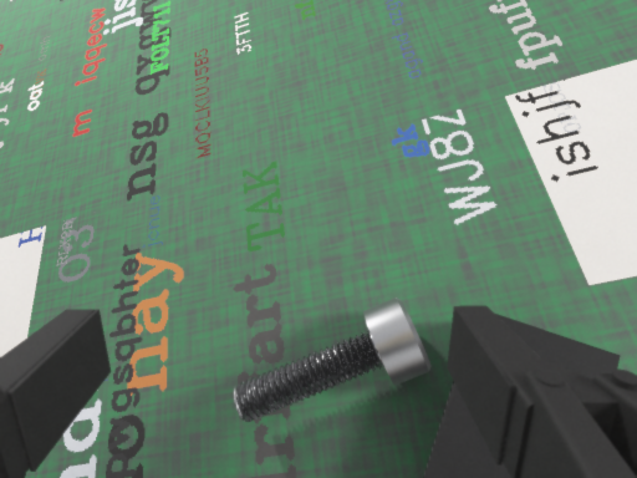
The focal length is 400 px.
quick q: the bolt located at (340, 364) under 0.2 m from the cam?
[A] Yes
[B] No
A
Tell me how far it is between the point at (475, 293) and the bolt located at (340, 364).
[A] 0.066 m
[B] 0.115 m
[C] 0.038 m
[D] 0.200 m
A
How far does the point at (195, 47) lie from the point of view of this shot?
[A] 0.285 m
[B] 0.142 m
A
